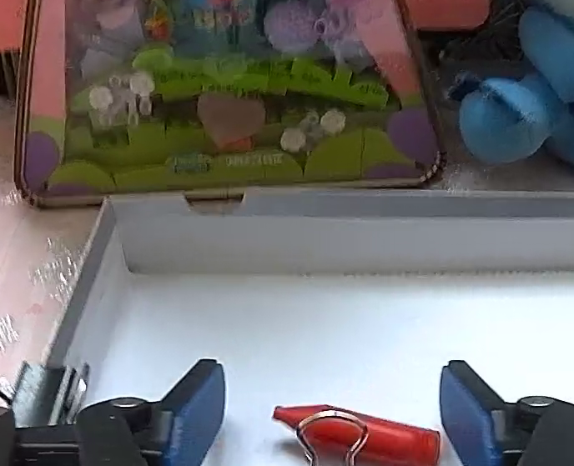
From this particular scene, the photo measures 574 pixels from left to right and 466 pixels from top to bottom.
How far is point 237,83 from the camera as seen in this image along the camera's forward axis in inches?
9.57

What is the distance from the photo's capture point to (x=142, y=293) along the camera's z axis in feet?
0.706

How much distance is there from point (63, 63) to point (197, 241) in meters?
0.092

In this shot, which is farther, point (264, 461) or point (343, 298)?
point (343, 298)

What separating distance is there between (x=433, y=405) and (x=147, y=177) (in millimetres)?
151

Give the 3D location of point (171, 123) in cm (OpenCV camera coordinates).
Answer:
(-4.8, -4.4, 25.0)

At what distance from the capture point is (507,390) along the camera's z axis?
0.598ft

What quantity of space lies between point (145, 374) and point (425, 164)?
146 millimetres

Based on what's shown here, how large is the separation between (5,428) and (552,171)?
0.832ft

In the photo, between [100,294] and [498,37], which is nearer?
[100,294]

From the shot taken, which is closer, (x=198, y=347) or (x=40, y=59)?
(x=198, y=347)

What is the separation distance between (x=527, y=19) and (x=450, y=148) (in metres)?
0.069

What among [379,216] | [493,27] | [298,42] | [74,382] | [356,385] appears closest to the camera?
[74,382]

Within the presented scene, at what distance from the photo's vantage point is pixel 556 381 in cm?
18.4

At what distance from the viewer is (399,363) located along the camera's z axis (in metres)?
0.192

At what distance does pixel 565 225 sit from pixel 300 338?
4.06 inches

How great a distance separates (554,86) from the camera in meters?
0.239

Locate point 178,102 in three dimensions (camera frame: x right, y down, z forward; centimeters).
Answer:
(-4.4, -5.2, 24.6)

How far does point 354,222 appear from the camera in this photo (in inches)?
8.28

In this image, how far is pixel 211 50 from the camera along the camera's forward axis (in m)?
0.237

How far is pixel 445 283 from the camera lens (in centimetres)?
21.7

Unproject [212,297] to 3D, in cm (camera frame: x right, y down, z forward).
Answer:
(-2.6, 2.2, 21.4)

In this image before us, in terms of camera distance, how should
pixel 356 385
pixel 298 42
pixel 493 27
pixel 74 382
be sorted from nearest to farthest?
pixel 74 382
pixel 356 385
pixel 298 42
pixel 493 27
